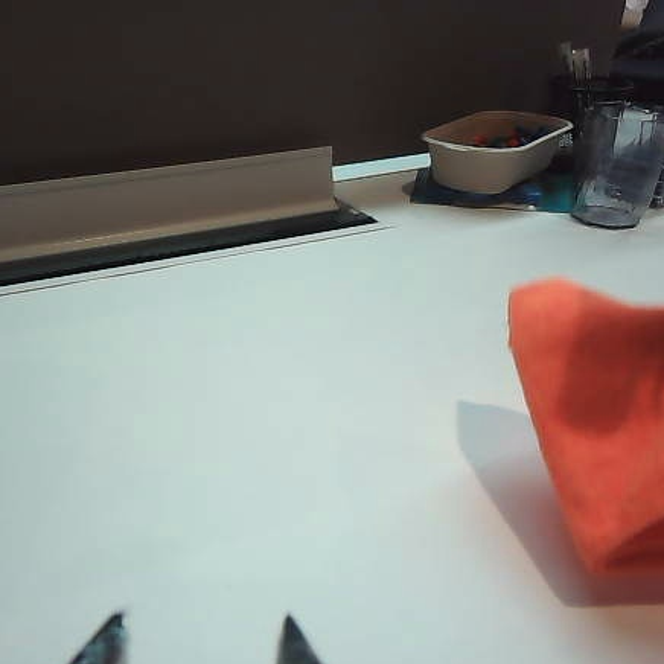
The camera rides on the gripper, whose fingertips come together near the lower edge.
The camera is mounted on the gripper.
- would 43 cm of forward travel leave the gripper short of the orange cloth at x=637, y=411
Write 1 for yes and 0 for no.
- 0
- lateral delta fingertips to the orange cloth
No need to be exact. Tell me briefly.
- About 16 cm to the right.
